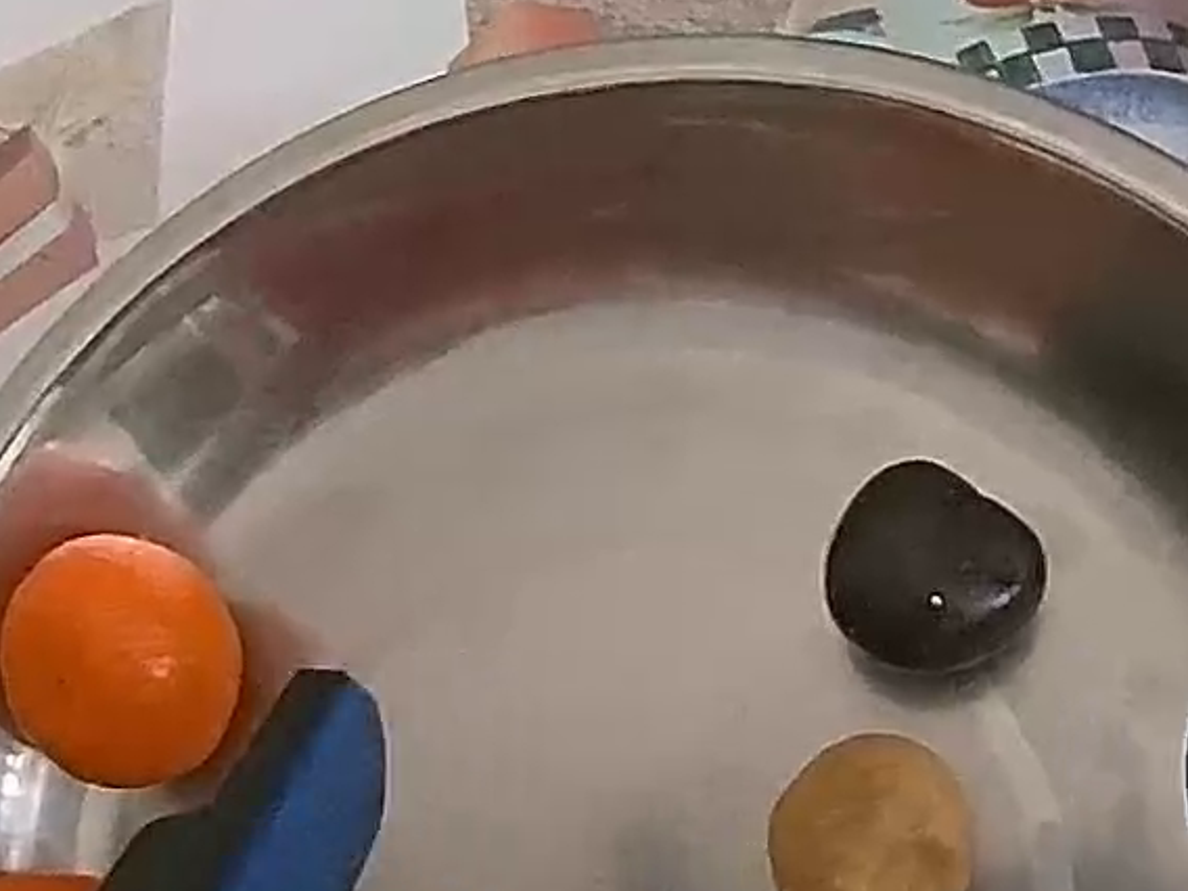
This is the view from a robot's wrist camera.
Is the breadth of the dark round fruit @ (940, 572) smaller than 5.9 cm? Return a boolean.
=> True
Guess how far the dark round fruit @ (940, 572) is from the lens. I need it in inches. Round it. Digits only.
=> 6
